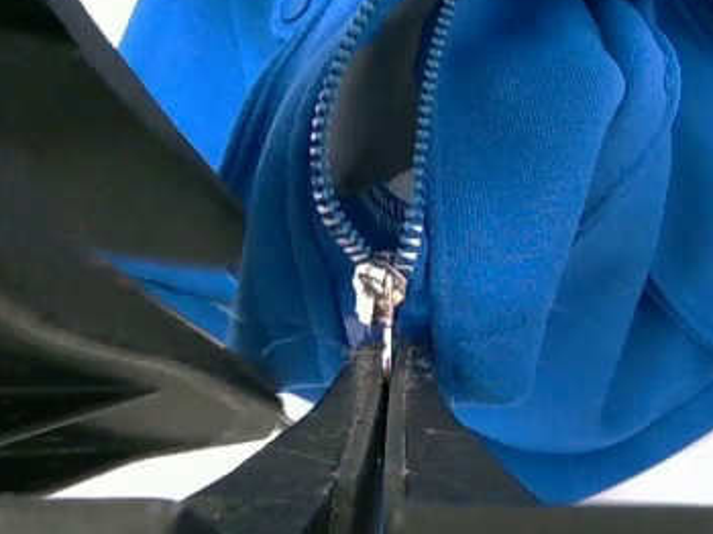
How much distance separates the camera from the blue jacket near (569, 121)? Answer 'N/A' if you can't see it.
Roughly 166 mm
